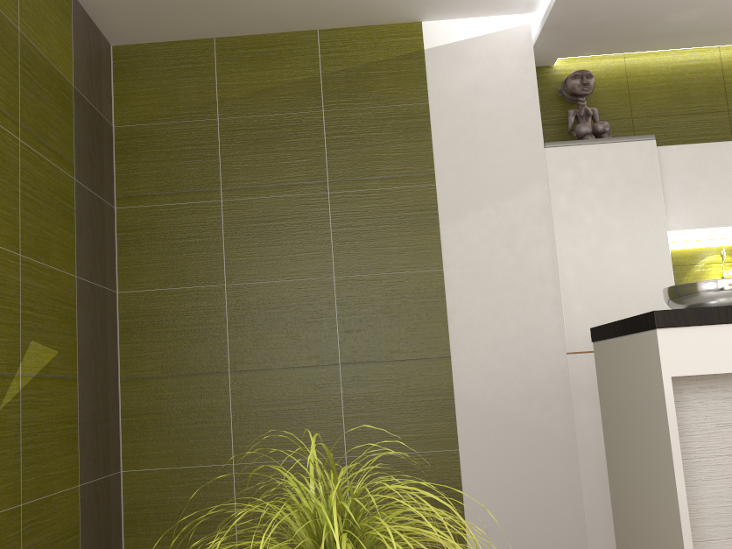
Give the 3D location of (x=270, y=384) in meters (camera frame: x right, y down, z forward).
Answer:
(-0.45, 0.52, 3.62)

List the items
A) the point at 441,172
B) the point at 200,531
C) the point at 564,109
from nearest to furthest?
the point at 200,531 < the point at 441,172 < the point at 564,109

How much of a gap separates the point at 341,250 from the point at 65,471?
1.56 metres

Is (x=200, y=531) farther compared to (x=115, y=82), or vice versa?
(x=115, y=82)

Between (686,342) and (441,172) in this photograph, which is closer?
(686,342)

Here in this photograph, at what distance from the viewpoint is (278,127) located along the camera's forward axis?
3804mm

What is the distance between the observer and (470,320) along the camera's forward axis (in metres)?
3.67

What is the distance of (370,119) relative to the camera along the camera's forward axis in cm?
381

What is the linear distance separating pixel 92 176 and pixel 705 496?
273cm

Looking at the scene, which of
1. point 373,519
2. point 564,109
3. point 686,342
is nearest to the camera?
point 373,519

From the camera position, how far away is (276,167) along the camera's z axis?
3.78 meters

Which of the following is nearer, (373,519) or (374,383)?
(373,519)

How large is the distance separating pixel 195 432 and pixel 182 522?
40 centimetres

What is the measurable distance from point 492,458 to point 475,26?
2096 millimetres

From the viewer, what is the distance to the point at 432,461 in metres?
3.57

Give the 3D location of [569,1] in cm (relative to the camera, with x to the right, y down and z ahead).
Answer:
(94, -126, 362)

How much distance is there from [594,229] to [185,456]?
2.20 meters

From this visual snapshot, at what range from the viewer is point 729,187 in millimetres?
3898

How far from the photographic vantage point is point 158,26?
3713 mm

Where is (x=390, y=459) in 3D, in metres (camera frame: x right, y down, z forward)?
(0.11, 0.85, 3.57)

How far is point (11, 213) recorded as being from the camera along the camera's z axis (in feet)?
8.53

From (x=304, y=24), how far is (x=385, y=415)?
1.94m

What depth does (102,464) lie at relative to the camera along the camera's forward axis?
3.32 m
